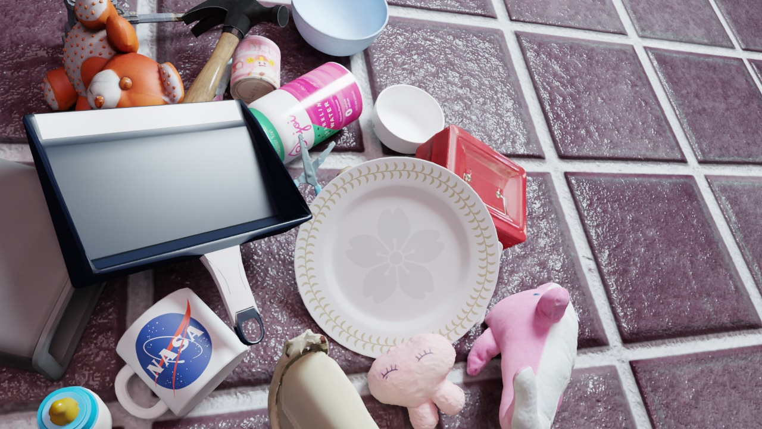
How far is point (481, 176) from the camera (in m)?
0.696
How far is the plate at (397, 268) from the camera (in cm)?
65.0
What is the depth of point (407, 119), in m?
0.778
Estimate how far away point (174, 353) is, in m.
0.506
